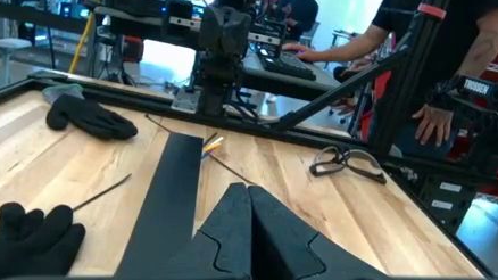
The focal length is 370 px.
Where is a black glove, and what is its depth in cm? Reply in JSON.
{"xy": [101, 122], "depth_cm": 61.0}
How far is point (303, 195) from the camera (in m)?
0.544
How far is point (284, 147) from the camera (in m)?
0.724
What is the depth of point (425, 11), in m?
0.701
